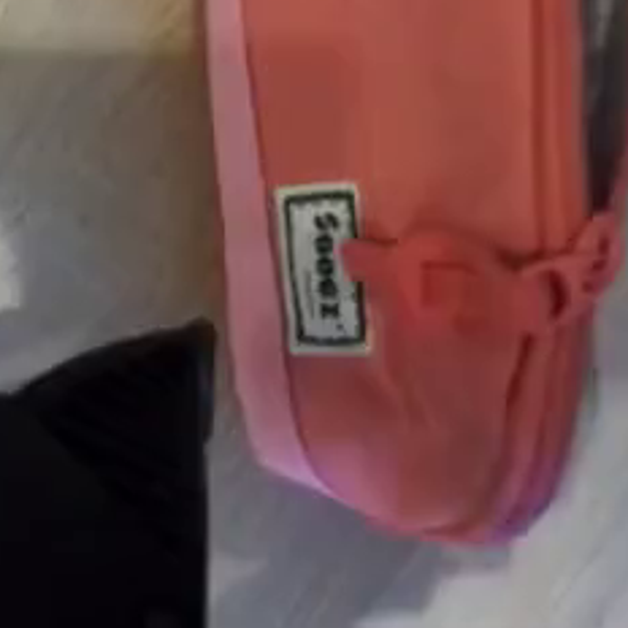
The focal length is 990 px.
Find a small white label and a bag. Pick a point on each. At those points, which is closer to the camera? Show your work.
Small white label: pixel (318, 207), depth ≈ 20.5 cm
Bag: pixel (420, 228), depth ≈ 18.0 cm
Compare the depths: 18.0 < 20.5
Closer: bag
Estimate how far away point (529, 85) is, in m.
0.161
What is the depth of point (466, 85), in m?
0.170
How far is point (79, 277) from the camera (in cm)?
23.8
